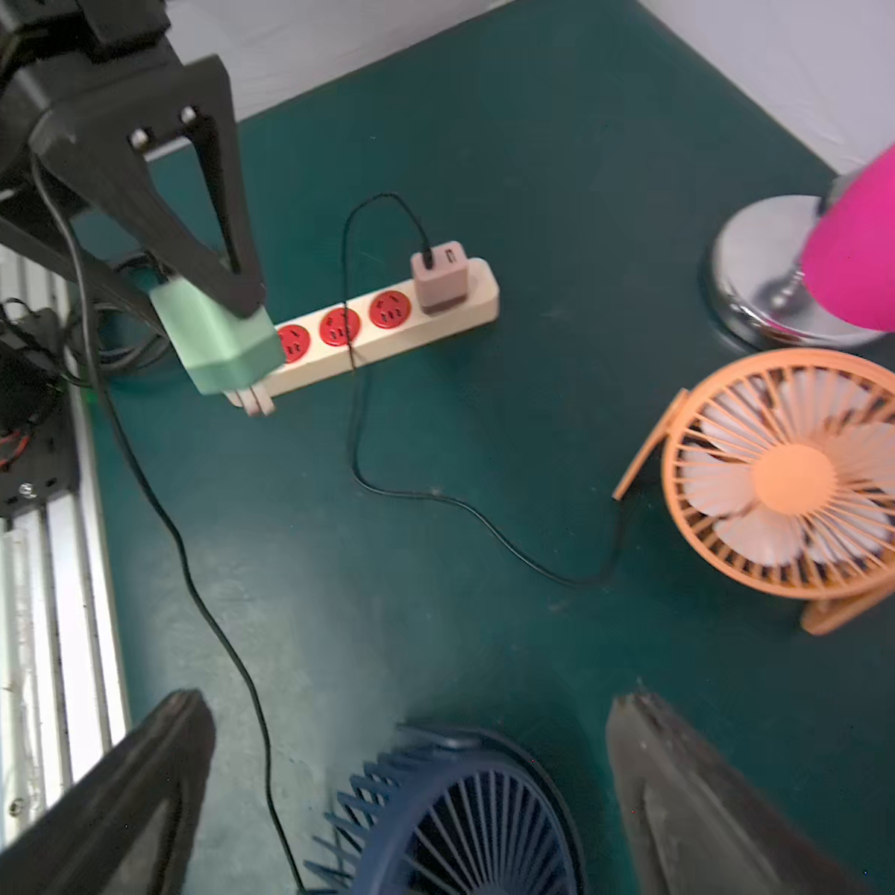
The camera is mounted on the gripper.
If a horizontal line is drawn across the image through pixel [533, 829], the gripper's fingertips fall above it.
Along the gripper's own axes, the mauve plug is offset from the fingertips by 1.1 inches right, 0.5 inches up and 13.5 inches forward.
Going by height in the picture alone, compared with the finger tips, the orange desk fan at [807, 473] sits higher.
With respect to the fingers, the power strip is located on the right.
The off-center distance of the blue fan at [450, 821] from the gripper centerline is 0.9 inches right.
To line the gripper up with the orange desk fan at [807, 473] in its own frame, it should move 8.9 inches right and 2.1 inches down.
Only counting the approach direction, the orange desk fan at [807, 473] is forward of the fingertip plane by 7.2 inches.
